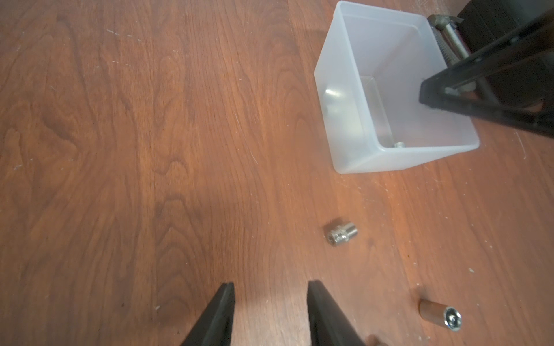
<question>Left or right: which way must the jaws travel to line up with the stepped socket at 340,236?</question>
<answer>right</answer>
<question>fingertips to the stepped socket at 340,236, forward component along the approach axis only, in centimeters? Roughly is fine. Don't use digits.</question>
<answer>seven centimetres</answer>
